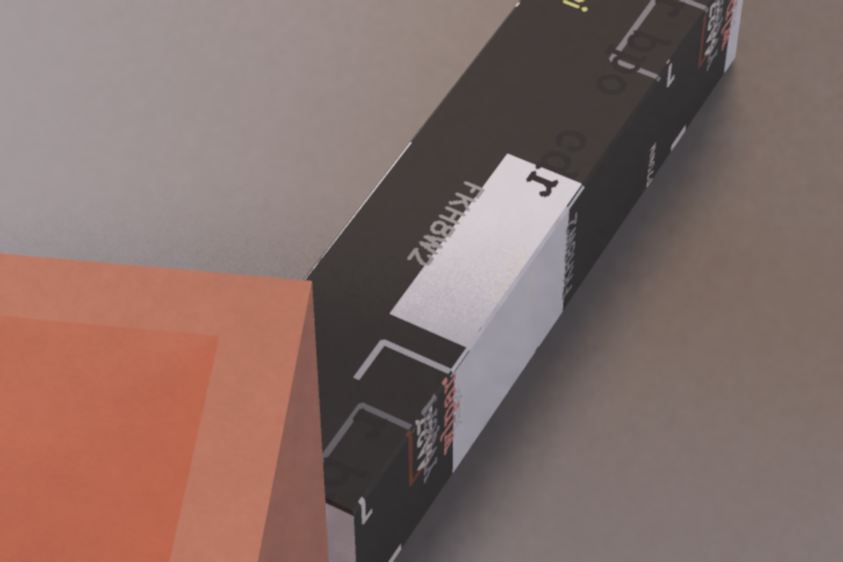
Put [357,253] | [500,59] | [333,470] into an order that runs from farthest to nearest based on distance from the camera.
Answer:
[500,59] → [357,253] → [333,470]

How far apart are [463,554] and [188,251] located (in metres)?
0.12

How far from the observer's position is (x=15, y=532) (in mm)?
374

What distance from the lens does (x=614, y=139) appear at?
59.8 centimetres

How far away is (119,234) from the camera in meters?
0.63

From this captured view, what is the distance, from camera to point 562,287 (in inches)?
23.85

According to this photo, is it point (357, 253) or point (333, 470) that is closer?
point (333, 470)

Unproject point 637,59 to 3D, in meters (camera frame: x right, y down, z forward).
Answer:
(0.055, -0.057, 0.616)

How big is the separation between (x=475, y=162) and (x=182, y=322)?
0.880ft

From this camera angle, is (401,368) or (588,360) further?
(588,360)

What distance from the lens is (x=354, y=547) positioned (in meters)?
0.54

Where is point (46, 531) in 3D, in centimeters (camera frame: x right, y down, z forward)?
(-5.8, 3.9, 37.3)

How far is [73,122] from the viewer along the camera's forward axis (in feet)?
2.16

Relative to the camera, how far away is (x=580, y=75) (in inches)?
24.10

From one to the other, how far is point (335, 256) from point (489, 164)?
0.05 meters

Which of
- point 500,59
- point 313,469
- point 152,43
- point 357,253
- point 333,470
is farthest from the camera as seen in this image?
point 152,43

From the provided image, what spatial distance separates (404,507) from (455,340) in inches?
1.60

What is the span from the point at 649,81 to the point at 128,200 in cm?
14.2

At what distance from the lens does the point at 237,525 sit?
31.0 cm

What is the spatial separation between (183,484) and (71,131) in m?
0.31

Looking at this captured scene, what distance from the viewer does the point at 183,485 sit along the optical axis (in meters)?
0.36

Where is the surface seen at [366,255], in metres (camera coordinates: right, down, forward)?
(-0.013, -0.006, 0.574)
